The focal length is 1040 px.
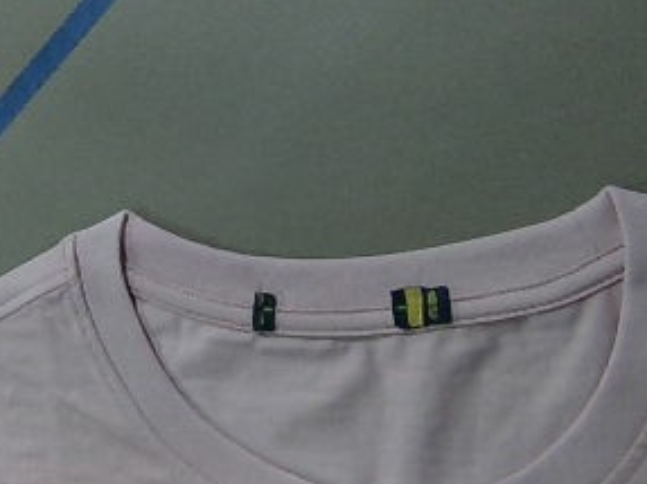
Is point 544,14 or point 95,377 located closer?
point 544,14

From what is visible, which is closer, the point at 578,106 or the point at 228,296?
the point at 578,106

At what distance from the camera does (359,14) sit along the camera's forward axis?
32.6cm

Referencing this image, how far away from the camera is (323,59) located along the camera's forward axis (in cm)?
33.0

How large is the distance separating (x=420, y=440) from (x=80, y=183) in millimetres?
142

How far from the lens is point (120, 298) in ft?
1.144

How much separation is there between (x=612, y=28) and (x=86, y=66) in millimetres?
170

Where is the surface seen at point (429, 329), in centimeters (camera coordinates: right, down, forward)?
(3.1, 2.6, 32.1)

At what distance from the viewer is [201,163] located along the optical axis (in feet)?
1.120

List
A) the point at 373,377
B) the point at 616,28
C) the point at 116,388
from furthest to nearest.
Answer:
1. the point at 116,388
2. the point at 373,377
3. the point at 616,28

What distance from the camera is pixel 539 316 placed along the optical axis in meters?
0.314

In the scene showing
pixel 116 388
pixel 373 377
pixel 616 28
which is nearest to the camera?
pixel 616 28

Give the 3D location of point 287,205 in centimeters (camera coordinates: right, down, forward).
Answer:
(-1.2, -1.2, 33.4)

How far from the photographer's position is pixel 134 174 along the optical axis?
1.143ft

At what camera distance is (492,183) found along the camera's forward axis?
1.040ft

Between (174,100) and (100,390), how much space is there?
10.2cm

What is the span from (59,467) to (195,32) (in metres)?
0.157

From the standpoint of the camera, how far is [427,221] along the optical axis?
1.057ft

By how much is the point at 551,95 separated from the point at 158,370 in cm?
15.2

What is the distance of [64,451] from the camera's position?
14.09 inches

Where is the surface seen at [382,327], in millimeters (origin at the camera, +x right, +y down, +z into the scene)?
(18, 26, 325)

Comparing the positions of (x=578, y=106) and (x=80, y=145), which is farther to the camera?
(x=80, y=145)

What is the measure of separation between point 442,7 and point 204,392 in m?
0.144
